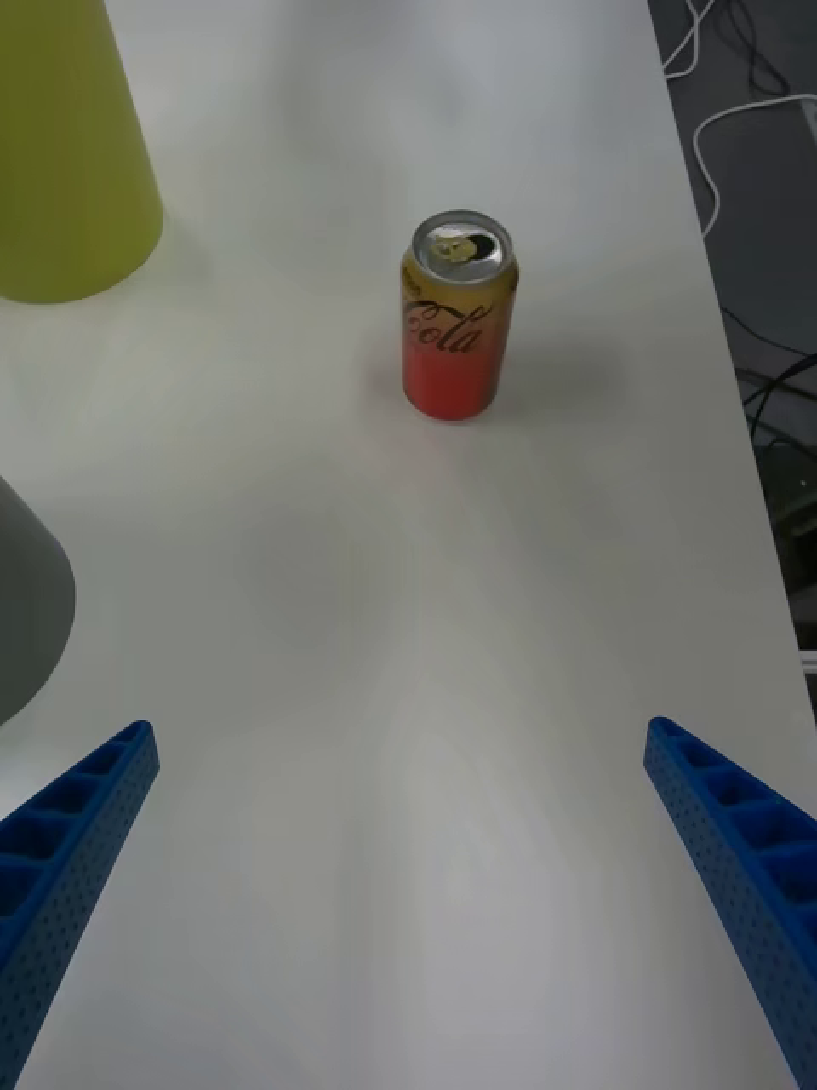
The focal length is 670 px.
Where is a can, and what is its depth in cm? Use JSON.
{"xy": [458, 338], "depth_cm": 36.4}
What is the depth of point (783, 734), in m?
0.351
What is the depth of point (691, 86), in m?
1.844
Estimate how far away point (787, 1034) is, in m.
0.104
